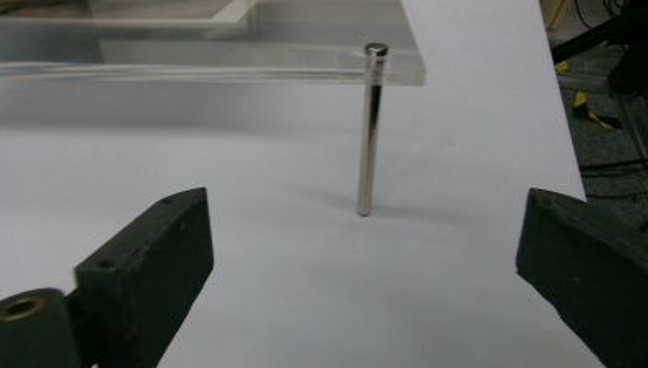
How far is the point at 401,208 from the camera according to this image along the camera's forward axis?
16.2 centimetres

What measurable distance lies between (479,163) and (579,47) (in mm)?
1227

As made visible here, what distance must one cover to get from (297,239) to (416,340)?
0.199ft

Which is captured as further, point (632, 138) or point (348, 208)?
point (632, 138)

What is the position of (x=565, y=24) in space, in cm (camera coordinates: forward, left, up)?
(137.7, -95.6, 63.1)

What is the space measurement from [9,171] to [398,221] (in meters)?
0.191

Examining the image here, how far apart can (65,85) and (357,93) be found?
17.8cm

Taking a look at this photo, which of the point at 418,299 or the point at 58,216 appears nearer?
the point at 418,299

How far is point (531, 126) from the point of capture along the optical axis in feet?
0.623

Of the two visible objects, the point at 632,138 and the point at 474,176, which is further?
the point at 632,138

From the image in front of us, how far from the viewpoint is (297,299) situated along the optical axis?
0.453 feet

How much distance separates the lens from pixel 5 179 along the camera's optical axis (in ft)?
0.584

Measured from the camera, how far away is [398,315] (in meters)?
0.133

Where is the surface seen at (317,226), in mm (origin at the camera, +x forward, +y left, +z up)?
(157, 3, -18)

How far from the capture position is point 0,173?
0.181 meters

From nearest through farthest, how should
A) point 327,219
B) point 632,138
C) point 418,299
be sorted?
point 418,299 < point 327,219 < point 632,138

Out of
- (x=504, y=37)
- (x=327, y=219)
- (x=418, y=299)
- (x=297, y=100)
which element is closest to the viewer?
(x=418, y=299)

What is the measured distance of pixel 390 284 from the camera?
14.0cm

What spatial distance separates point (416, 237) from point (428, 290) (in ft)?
0.076

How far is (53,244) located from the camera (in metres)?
0.155

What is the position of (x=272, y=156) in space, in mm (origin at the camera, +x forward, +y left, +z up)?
(182, 26, 14)

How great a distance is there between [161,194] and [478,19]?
0.241 metres

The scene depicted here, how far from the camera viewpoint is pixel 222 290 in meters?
0.141
